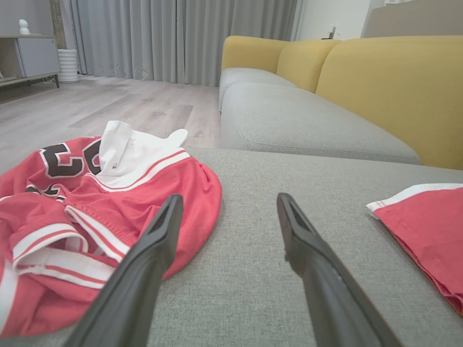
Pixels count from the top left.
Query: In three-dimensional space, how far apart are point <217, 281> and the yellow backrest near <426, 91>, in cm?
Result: Approximately 91 centimeters.
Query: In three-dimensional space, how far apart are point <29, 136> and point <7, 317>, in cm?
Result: Approximately 164 centimeters.
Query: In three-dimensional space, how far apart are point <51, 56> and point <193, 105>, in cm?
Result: Approximately 149 centimeters.
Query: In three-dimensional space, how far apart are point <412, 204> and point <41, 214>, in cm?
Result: Approximately 36 centimeters.
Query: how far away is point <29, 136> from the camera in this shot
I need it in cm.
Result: Approximately 135 centimeters.
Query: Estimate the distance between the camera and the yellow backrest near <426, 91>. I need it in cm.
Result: Approximately 74 centimeters.
